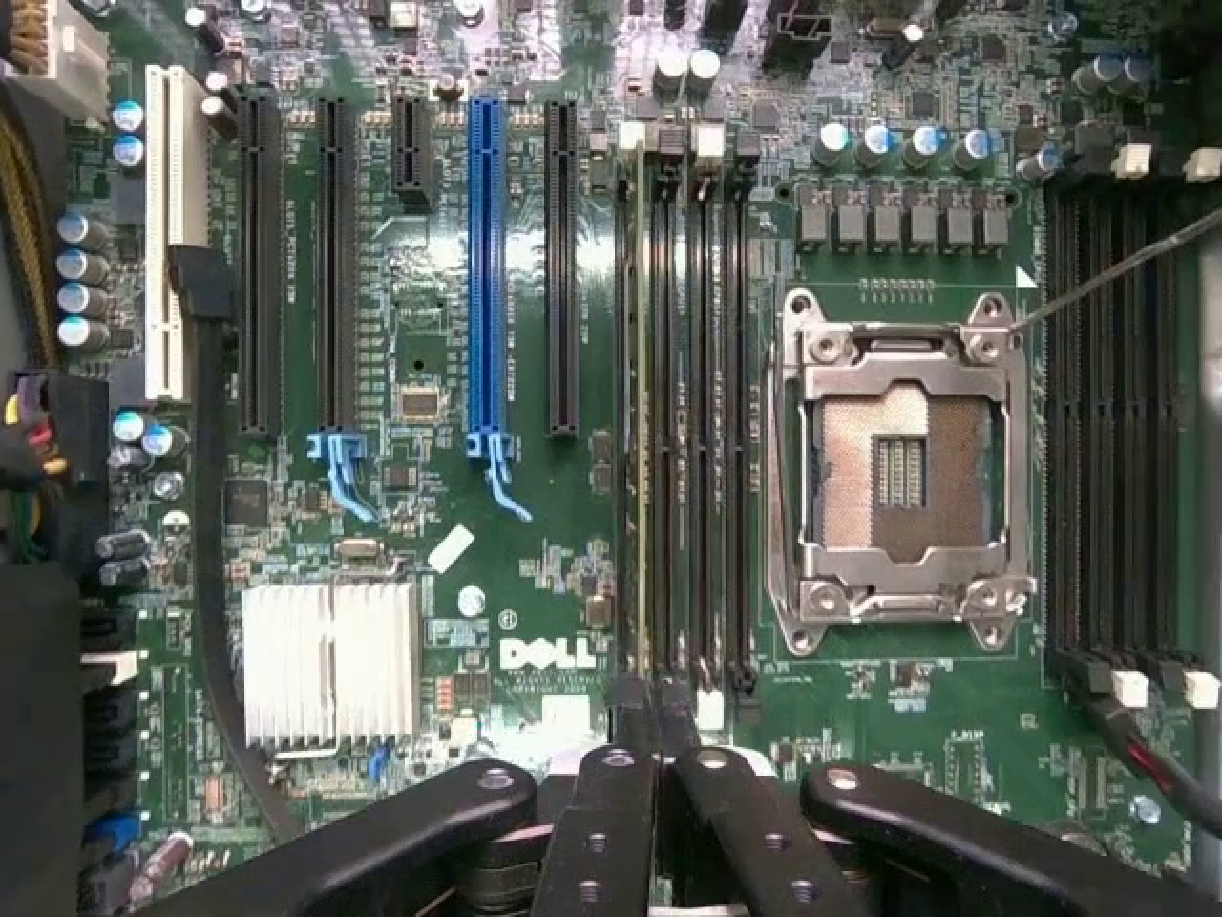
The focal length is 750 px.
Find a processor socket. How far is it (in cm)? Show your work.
Position in the image: (898, 421)
Endpoints: (895, 323), (902, 621)
Size in pixels = √((902 - 895)² + (621 - 323)²) = 298 px
True size ≈ 8.3 cm
Depth = focal length · true size / size in pixels = 750 · 8.3 / 298 = 20.9 cm
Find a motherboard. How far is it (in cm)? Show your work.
Position in the image: (545, 344)
Endpoints: (109, 447), (1194, 447)
Size in pixels = 1194 - 109 = 1085 px
True size ≈ 30.4 cm
Depth = focal length · true size / size in pixels = 750 · 30.4 / 1085 = 21.0 cm
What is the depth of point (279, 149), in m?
0.204
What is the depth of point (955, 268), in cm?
21.5
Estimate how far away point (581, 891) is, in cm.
7.5
